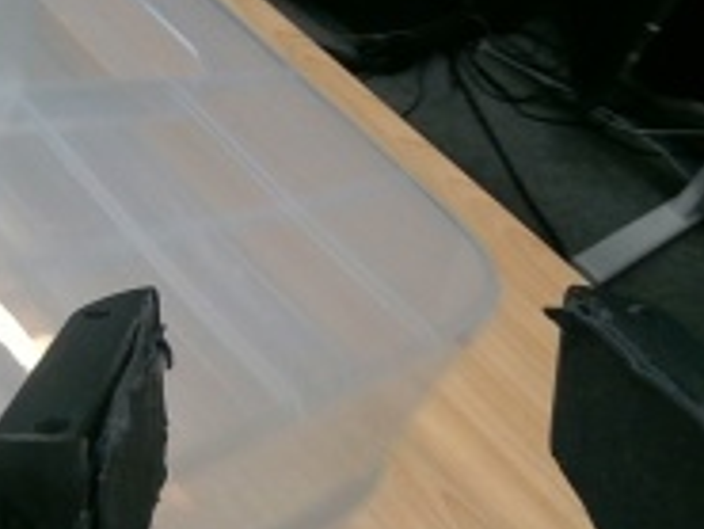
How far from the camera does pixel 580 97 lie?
5.965 ft

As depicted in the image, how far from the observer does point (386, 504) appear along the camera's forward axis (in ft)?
1.167

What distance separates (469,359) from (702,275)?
1.356m

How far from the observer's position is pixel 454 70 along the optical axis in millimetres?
1878

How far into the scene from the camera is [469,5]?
186.9 cm

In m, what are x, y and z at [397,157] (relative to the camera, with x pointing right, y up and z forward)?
(0.028, 0.066, 0.523)

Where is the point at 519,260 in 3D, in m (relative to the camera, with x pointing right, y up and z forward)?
(0.097, 0.002, 0.491)

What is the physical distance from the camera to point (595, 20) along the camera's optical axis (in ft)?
5.908

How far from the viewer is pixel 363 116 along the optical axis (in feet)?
1.769

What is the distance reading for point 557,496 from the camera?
38.8 cm

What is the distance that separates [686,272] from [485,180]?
0.421m

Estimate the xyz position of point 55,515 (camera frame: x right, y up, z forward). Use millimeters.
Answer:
(-25, -21, 68)

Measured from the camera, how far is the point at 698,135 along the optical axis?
191.0cm

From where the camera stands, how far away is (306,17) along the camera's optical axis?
177.6 cm

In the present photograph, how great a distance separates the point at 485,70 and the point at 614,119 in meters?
0.307

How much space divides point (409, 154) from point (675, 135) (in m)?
1.546
